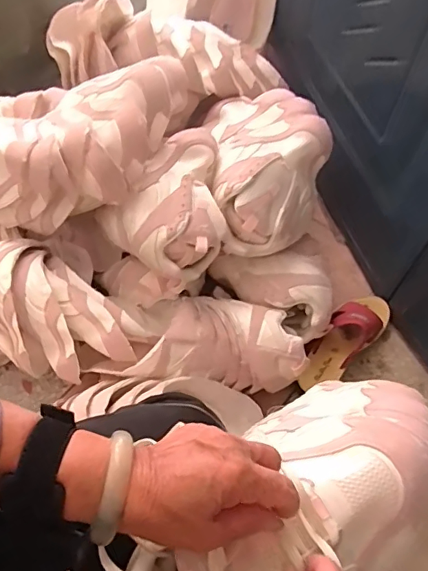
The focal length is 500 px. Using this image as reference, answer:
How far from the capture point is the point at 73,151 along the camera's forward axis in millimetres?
702

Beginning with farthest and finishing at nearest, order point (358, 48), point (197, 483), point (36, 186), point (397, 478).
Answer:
1. point (358, 48)
2. point (36, 186)
3. point (397, 478)
4. point (197, 483)

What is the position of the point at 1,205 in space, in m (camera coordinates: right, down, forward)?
(-0.325, -0.119, 0.765)

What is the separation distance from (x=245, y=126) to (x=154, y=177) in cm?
17.7

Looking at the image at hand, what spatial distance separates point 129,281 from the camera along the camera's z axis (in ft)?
2.820

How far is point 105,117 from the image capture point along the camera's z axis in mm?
738

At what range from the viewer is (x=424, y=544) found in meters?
0.732

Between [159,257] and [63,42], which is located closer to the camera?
[159,257]

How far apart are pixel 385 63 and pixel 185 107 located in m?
0.320

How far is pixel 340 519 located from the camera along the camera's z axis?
1.098ft

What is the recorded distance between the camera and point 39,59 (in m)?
1.060

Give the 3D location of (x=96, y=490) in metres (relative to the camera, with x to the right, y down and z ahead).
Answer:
(-0.065, 0.113, 0.262)

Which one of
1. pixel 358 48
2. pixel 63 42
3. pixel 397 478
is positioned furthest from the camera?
pixel 63 42

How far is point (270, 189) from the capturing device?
0.760 metres

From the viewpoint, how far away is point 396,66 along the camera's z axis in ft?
2.514

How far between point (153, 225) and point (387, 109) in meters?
0.399

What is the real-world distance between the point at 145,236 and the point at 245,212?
151 mm

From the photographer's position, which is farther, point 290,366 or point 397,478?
point 290,366

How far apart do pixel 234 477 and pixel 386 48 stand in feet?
2.313

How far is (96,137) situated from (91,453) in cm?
55.6

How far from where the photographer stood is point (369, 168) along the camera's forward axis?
894 mm

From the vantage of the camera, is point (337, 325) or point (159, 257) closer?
point (159, 257)

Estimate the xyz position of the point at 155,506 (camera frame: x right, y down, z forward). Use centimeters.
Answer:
(-3.3, 12.4, 26.5)
